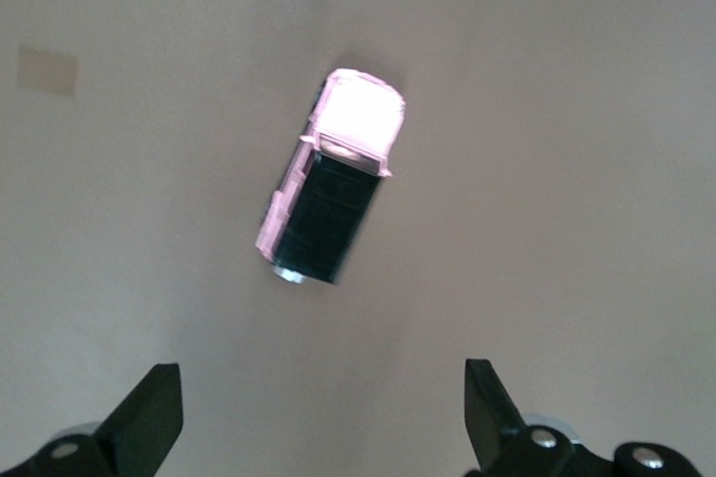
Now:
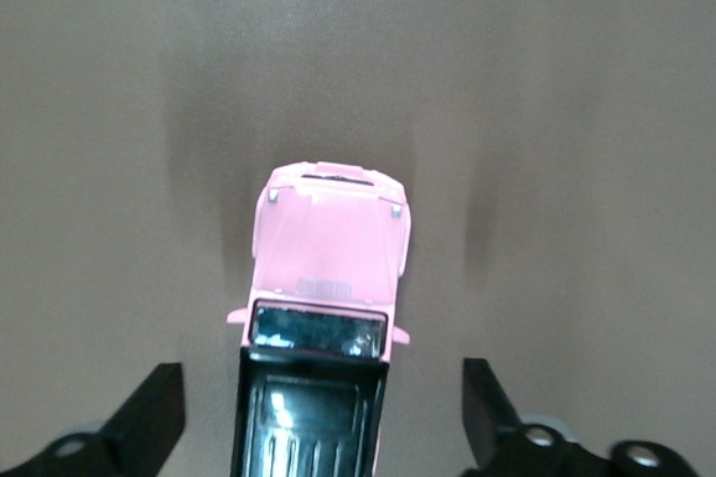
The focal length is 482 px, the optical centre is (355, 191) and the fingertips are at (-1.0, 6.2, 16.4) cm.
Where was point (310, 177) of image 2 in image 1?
[359, 77]
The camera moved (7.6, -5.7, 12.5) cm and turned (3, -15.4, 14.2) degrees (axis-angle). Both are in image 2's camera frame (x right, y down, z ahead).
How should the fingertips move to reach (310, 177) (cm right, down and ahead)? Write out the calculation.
In image 1: (359, 77)
Lens distortion: small
Without the rotation = (359, 77) rotated by (-3, 15.4, -14.2) degrees = (464, 86)
Disparity in x = 464 - 310 = 154 px
Pixels from centre = 464 - 355 = 109 px
Depth = (focal length × move right - pixels from centre × move ahead) / disparity = (482 × 7.6 - 109 × 12.5) / 154 = (3663.2 - 1362.5) / 154 = 2300.7 / 154 = 14.9 cm
Right of the camera = (x - centre x) × depth / focal length = (310 - 355) × 14.9 / 482 = -1.4 cm
Down from the camera = (y - centre y) × depth / focal length = (177 - 191) × 14.9 / 482 = -0.4 cm
From the fingertips = (right, down, depth) - fingertips = (-1.4, -0.4, 14.9) - (-1.0, 6.2, 16.4) = (-0.4, -6.6, -1.5) cm
Between the fingers? no
